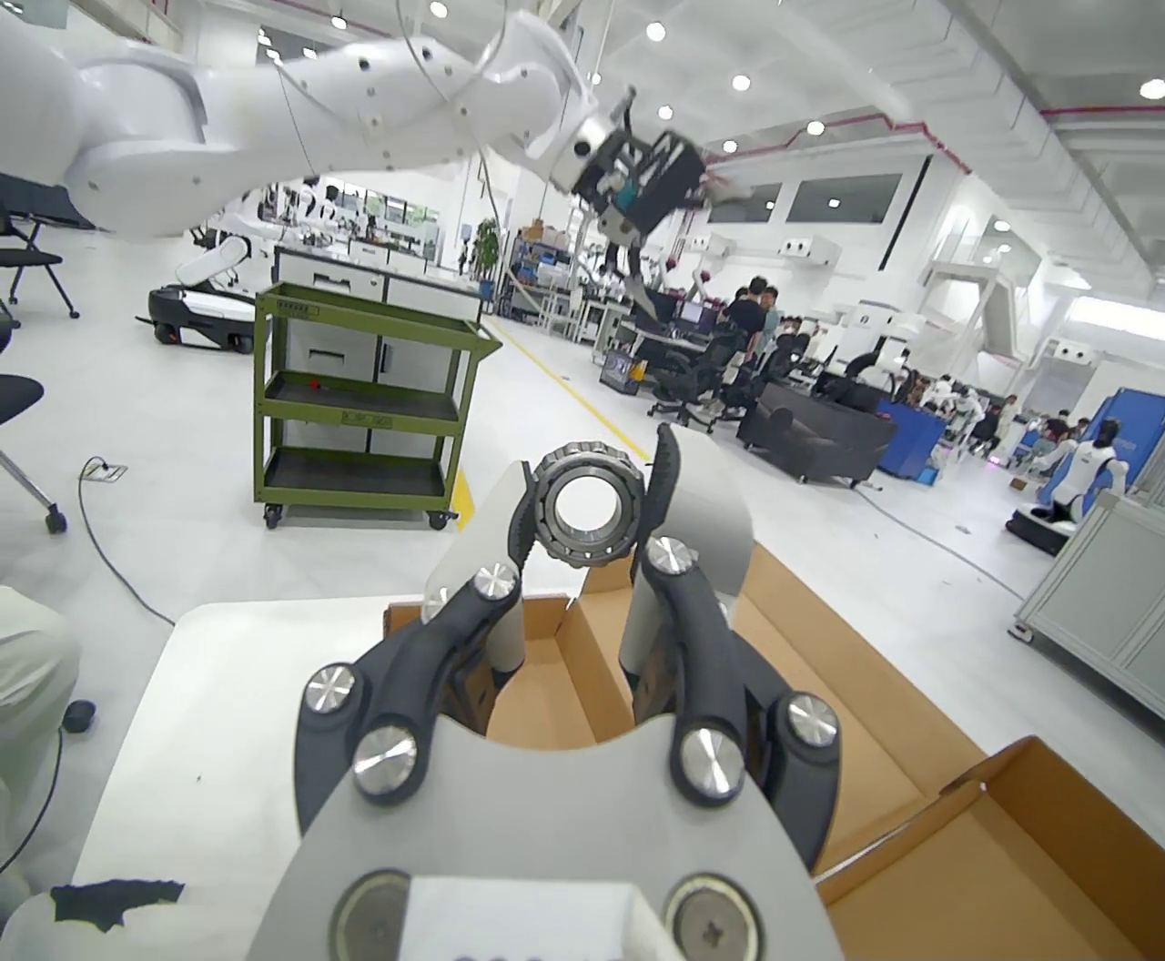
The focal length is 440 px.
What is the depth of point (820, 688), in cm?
42.4
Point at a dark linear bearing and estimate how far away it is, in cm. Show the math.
Pixel: (588, 459)
Endpoints: (587, 441), (591, 566)
Size in the image = √((591 - 587)² + (566 - 441)²) = 125 px
Physical size ≈ 3.6 cm
Depth = focal length × physical size / size in the image = 440 × 3.6 / 125 = 12.7 cm
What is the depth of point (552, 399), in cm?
353.6
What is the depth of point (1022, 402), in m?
4.719
